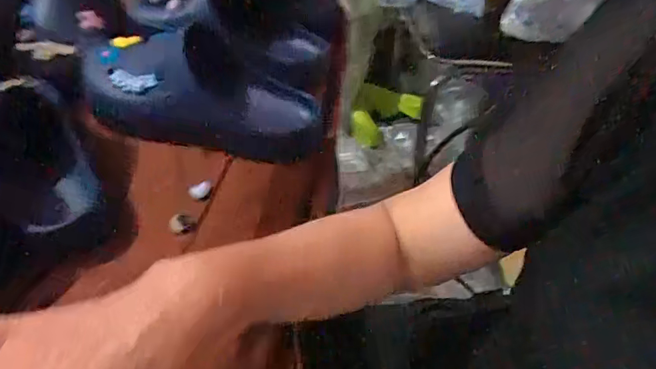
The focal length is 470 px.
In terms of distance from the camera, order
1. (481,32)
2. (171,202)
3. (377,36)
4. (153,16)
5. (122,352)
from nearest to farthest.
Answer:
(122,352), (171,202), (153,16), (481,32), (377,36)

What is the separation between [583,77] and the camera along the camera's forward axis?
3.813 ft

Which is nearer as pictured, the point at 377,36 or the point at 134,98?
the point at 134,98

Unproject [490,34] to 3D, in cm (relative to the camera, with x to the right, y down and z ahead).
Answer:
(34.6, -31.9, 100.8)

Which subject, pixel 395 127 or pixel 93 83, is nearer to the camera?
pixel 93 83

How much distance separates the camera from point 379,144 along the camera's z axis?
4.938 feet

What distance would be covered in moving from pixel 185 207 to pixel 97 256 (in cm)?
8.7

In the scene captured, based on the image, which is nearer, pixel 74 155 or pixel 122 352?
pixel 122 352

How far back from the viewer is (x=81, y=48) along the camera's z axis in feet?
1.91

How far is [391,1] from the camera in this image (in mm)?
1178

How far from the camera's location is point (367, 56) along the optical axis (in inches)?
54.21

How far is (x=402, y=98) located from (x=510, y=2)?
1.737ft

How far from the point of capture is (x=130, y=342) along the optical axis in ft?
0.74

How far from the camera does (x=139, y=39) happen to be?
1.863ft

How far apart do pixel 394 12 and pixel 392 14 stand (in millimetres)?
17

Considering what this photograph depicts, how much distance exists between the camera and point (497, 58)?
3.531 ft

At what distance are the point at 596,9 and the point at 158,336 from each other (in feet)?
3.78

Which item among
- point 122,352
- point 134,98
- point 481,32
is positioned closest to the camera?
point 122,352

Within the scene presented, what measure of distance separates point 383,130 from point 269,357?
1148 millimetres

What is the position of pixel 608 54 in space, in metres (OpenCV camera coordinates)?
(0.669, -0.311, 1.128)

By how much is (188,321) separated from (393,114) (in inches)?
52.93

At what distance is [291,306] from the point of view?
1.019 feet

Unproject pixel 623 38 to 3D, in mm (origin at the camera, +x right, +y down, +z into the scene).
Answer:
(690, -342, 1106)
